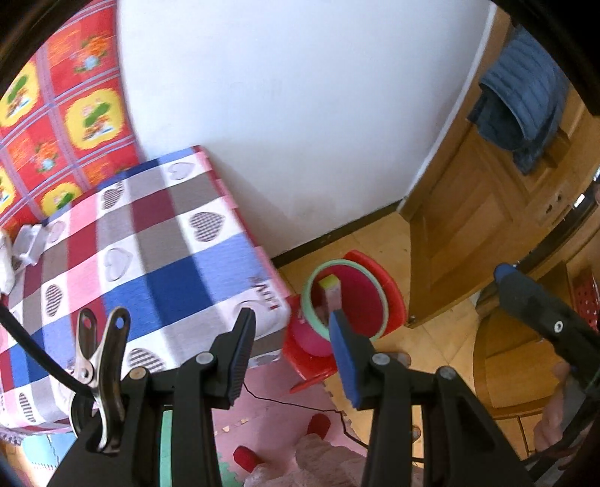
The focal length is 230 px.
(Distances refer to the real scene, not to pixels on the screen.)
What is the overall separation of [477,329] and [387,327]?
3.423 feet

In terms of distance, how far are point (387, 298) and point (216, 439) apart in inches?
32.74

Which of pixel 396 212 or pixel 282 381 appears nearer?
pixel 282 381

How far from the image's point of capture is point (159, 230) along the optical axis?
28.5 cm

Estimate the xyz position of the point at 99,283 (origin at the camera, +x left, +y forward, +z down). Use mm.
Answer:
(256, 230, 37)

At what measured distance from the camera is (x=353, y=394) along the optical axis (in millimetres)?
69

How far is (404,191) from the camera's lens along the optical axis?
1.30 m

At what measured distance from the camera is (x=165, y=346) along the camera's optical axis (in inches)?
8.19

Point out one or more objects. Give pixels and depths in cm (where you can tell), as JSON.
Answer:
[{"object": "wooden door", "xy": [468, 232], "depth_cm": 72.9}, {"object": "red bin", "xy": [390, 288], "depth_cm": 60.1}, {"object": "checked tablecloth", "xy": [149, 244], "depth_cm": 27.1}, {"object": "blue jacket", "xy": [525, 105]}, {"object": "yellow-and-pink carton", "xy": [332, 292], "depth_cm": 62.5}]

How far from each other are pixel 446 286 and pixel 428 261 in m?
0.25

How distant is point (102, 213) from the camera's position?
0.29 metres

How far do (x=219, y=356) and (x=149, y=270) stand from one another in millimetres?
231

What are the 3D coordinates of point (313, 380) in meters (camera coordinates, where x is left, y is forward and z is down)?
(-0.079, 0.705, 0.428)

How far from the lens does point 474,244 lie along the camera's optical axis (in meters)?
0.68

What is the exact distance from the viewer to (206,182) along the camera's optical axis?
341 mm

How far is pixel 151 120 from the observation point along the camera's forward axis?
12.13 inches

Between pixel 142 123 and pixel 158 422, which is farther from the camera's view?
pixel 142 123

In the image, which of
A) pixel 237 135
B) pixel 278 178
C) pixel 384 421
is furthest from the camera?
pixel 278 178
